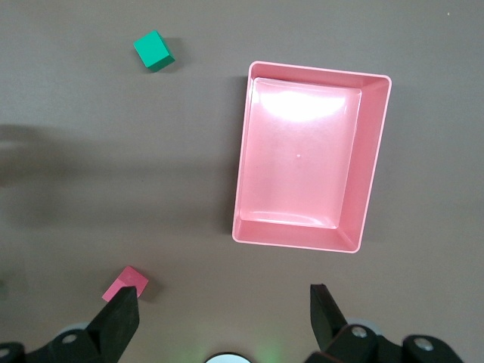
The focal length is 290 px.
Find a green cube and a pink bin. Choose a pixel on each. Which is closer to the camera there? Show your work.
Green cube: at (152, 48), depth ≈ 53.5 cm
Pink bin: at (313, 120), depth ≈ 60.3 cm
Depths: 53.5 < 60.3
Closer: green cube
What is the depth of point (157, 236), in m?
0.664
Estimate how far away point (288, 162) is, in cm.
62.3
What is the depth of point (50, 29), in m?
0.571
